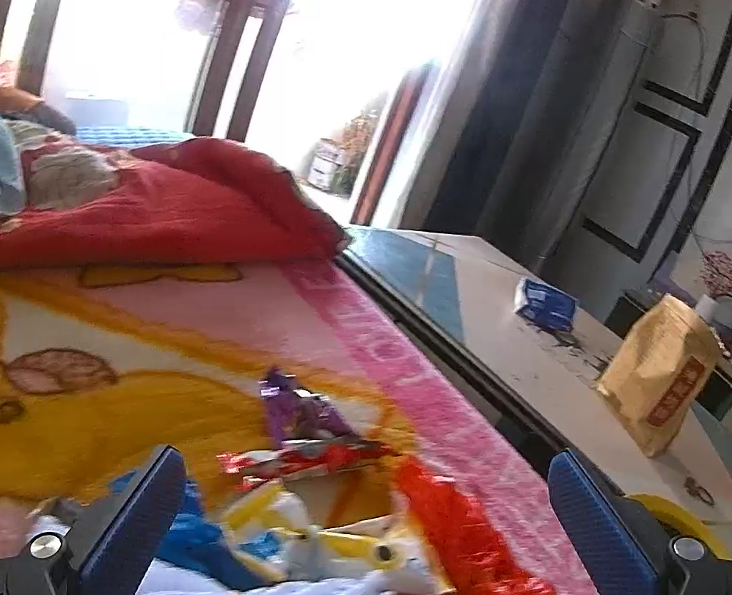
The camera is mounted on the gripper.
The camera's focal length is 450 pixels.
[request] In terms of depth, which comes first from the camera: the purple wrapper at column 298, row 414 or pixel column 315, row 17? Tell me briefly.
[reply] The purple wrapper at column 298, row 414, by the look of it.
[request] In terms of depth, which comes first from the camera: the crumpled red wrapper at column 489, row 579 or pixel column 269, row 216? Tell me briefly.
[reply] The crumpled red wrapper at column 489, row 579, by the look of it.
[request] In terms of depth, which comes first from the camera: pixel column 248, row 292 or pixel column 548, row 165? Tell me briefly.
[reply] Pixel column 248, row 292, by the look of it.
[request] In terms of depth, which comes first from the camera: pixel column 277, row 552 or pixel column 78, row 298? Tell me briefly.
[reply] Pixel column 277, row 552, by the look of it.
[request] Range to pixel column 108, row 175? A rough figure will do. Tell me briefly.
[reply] Approximately 42 cm.
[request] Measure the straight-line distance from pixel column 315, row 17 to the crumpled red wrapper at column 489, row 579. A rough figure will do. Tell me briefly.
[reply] It's about 245 cm.
